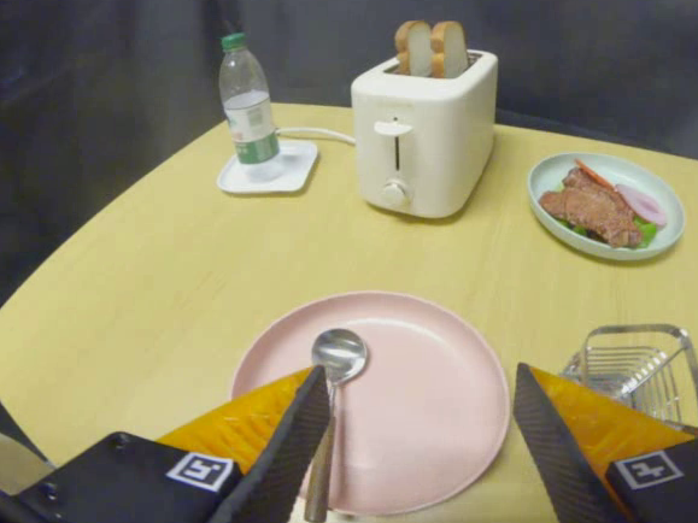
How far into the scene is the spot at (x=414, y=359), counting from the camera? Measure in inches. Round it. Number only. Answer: 12
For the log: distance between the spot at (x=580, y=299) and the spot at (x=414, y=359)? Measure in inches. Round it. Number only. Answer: 7
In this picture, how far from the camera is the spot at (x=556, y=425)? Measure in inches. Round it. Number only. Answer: 4
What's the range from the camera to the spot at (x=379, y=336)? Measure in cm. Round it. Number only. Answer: 33
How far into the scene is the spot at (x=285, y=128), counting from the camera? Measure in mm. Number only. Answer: 667
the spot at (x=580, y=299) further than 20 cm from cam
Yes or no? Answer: yes
